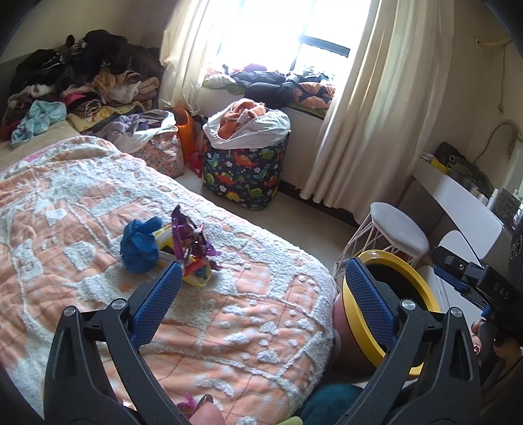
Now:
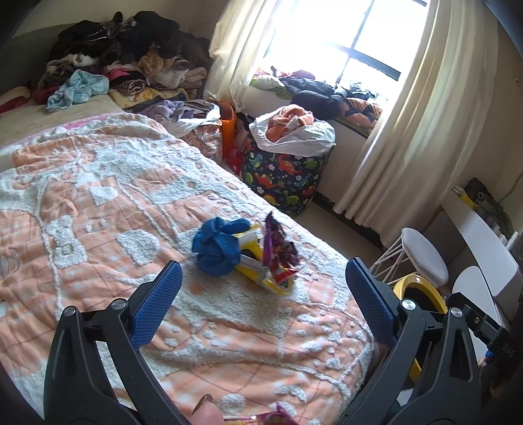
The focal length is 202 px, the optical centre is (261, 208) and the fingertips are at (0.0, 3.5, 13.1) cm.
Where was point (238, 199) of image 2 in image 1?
[168, 200]
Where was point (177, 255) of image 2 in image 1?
[109, 259]
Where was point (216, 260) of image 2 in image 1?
[135, 259]
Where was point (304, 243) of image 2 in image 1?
[236, 233]
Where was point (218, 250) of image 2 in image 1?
[135, 249]
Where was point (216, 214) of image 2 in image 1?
[144, 217]
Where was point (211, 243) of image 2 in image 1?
[129, 243]
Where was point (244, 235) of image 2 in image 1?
[162, 232]
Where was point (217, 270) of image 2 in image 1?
[138, 268]
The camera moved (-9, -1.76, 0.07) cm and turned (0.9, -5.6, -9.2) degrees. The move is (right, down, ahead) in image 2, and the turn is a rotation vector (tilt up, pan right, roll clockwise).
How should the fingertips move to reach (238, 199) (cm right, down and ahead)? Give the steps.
In image 1: (168, 200)
Lens distortion: too large to triangulate
Depth by eye ≈ 35.2 cm
Right of the camera = (x − centre x) × depth ÷ focal length = (238 − 261) × 35.2 ÷ 202 = -4.0 cm
Down from the camera = (y − centre y) × depth ÷ focal length = (199 − 208) × 35.2 ÷ 202 = -1.6 cm
From the fingertips = (right, down, depth) − fingertips = (-4.0, -1.6, 35.2) − (0.0, 3.5, 13.1) = (-4.0, -5.1, 22.1) cm
Would the fingertips close on that exact spot? no
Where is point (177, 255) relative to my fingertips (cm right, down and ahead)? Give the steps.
In image 1: (109, 259)
Lens distortion: too large to triangulate
Depth by eye ≈ 22.7 cm
Right of the camera ≈ -10.2 cm
Down from the camera ≈ 5.8 cm
From the fingertips = (right, down, depth) − fingertips = (-10.2, 5.8, 22.7) − (0.0, 3.5, 13.1) = (-10.2, 2.3, 9.6) cm
Would the fingertips close on that exact spot? no
